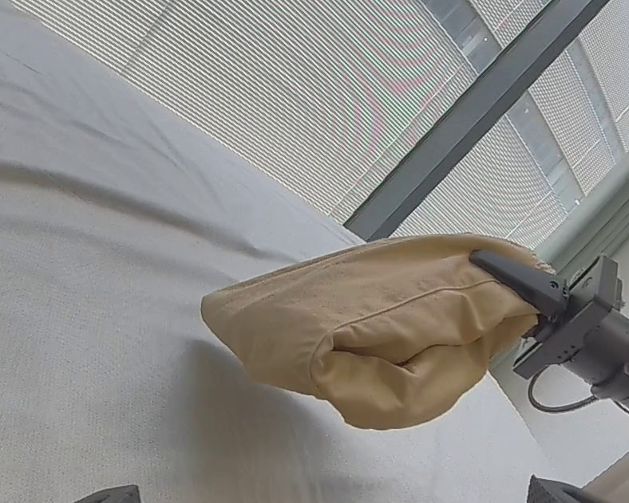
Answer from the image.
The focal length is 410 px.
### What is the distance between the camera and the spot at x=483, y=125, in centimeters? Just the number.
135.8

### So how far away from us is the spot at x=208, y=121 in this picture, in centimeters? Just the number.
121.1

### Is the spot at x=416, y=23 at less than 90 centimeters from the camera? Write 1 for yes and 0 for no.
0

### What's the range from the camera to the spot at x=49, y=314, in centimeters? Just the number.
28.9

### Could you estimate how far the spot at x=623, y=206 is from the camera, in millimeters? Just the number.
1641

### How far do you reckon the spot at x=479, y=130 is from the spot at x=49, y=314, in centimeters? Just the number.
141.1

